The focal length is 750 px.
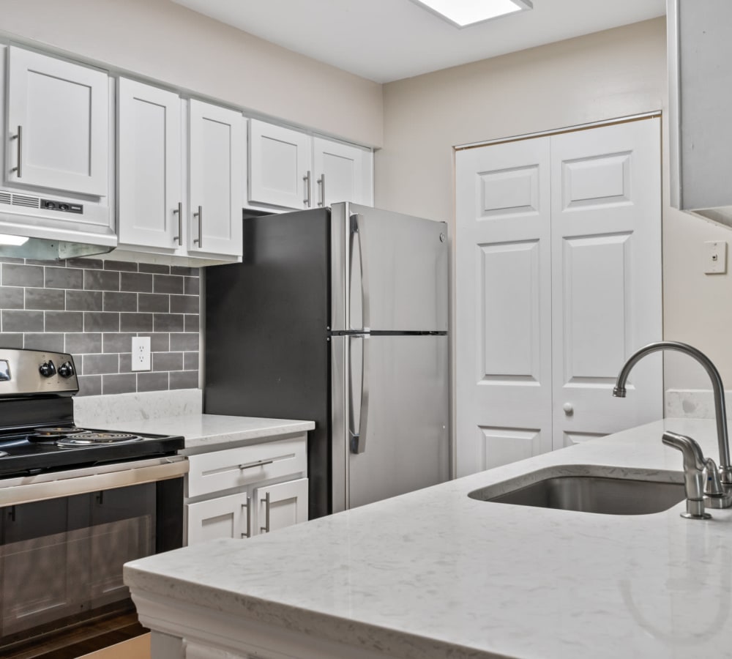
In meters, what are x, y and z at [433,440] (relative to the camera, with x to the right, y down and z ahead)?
(0.30, 0.50, 3.39)

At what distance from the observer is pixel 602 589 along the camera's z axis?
85 centimetres

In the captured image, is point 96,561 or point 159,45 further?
point 159,45

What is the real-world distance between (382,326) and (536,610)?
2.29 metres

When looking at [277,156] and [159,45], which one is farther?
[277,156]

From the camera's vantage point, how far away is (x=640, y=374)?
10.1 feet

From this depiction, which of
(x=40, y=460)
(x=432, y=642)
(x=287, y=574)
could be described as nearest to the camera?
(x=432, y=642)

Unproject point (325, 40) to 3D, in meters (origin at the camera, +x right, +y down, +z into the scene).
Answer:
(-0.17, -1.23, 3.22)

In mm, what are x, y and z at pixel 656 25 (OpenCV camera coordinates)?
(1175, -1225, 3041)

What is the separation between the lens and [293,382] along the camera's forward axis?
296cm

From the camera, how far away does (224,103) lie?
300 cm

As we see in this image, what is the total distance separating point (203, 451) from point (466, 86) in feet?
7.01

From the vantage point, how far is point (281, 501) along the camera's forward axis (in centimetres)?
276

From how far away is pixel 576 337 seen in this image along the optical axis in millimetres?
3232

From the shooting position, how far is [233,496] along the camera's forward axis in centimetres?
258

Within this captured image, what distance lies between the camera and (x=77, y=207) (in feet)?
7.92

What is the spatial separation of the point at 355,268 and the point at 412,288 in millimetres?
430

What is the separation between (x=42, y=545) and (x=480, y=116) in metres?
2.60

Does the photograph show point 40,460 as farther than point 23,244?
No

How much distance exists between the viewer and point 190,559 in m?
1.00

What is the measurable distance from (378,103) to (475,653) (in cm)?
346

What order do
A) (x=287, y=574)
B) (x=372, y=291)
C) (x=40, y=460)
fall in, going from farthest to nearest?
(x=372, y=291)
(x=40, y=460)
(x=287, y=574)

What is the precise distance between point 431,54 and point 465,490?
8.21 ft
